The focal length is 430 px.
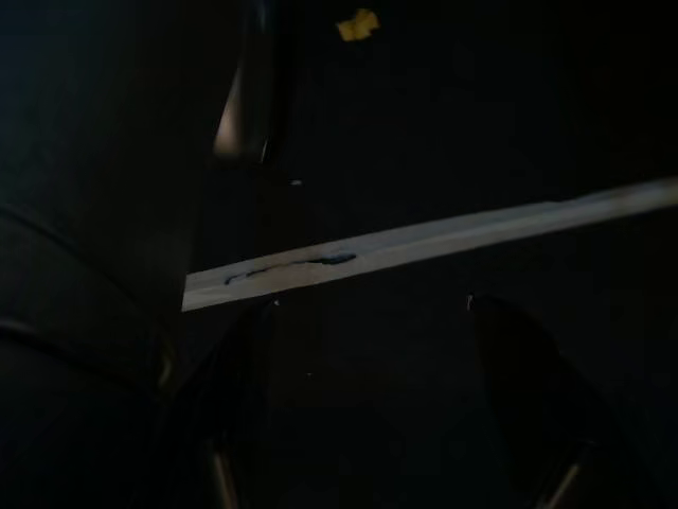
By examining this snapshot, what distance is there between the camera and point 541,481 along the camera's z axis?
0.069 meters

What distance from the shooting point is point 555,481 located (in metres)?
0.067
